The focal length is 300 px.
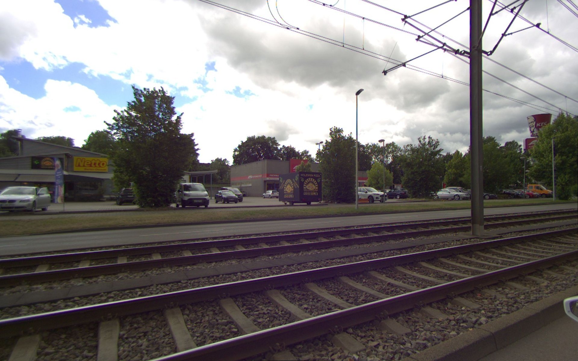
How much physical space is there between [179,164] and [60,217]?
282 inches

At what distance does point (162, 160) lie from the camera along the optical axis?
58.8 ft

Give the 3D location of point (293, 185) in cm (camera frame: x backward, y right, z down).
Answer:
(-2480, 22, 19)

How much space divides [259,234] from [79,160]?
4187 cm

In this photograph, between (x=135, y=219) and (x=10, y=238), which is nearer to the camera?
(x=10, y=238)

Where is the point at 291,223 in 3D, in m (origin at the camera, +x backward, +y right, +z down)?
(-13.12, 0.02, 1.73)

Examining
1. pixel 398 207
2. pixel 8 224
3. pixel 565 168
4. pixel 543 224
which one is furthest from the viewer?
pixel 565 168

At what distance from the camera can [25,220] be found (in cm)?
1260

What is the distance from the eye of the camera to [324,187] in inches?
1196

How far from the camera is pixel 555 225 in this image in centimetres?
1108

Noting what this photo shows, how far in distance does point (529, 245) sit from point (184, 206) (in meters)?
17.9

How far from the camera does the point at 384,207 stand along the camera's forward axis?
21674mm

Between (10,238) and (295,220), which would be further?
(295,220)

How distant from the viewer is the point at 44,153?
35.2 meters

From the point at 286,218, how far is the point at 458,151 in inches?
2495

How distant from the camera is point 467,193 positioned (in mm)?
9018

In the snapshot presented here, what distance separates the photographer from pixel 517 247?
718 cm

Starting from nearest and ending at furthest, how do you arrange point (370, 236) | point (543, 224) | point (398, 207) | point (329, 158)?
point (370, 236)
point (543, 224)
point (398, 207)
point (329, 158)

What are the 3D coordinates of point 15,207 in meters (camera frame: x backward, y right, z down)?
(-15.40, -14.32, 1.22)

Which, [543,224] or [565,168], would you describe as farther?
[565,168]

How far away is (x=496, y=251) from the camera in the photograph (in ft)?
22.5

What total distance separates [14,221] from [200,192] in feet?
31.5

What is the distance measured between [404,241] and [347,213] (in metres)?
11.9
